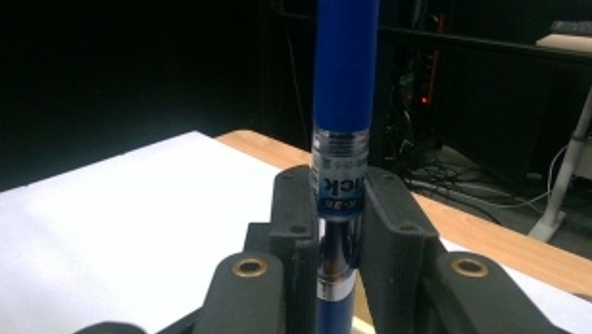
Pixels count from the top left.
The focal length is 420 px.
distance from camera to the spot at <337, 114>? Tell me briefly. The depth is 7.8 cm.
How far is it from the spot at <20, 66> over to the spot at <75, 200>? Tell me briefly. It comes to 77.8 cm.
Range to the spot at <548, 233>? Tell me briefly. That's 154.1 cm.
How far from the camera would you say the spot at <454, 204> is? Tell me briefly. The spot at <454, 204> sits about 179.5 cm away.
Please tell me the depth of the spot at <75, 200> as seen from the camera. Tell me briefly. I'd estimate 46.6 cm.
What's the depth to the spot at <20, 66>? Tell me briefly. It's 103.4 cm away.
